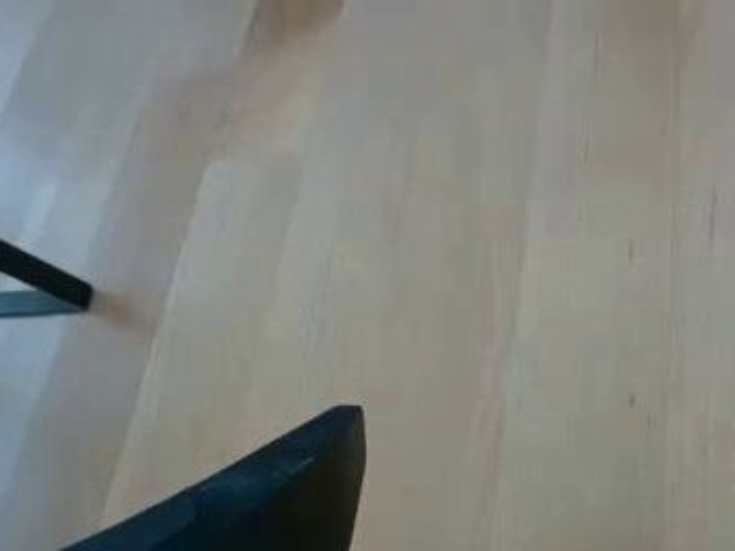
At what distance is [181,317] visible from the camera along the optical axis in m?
0.276

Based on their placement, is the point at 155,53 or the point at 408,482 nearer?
the point at 408,482

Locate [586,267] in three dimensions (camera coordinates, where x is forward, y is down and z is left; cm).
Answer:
(21.1, -0.3, -6.8)

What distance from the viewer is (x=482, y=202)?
239 mm

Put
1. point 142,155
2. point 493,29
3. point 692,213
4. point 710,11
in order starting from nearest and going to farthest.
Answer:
point 692,213
point 710,11
point 493,29
point 142,155

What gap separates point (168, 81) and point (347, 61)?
0.306 feet

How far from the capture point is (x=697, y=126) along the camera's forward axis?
0.215 m

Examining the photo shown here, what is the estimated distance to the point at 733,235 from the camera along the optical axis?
194mm

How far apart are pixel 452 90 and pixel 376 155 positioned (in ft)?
0.123

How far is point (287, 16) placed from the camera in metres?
0.328

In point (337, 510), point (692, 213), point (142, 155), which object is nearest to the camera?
point (337, 510)

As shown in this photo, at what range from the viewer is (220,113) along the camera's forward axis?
31.8 cm

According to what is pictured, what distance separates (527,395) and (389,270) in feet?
0.225

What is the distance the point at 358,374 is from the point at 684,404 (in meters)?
0.102

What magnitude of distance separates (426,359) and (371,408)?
0.92 inches

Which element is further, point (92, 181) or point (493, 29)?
point (92, 181)

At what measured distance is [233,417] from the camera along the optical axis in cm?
24.5

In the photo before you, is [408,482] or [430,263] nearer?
[408,482]

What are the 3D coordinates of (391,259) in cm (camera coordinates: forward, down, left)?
(24.5, -0.5, -0.9)

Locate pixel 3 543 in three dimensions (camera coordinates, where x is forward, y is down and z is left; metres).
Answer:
(0.265, 0.096, 0.128)

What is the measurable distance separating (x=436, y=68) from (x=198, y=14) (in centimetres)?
14.0

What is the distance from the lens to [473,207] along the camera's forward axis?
0.787 feet

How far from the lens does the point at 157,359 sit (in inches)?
10.72
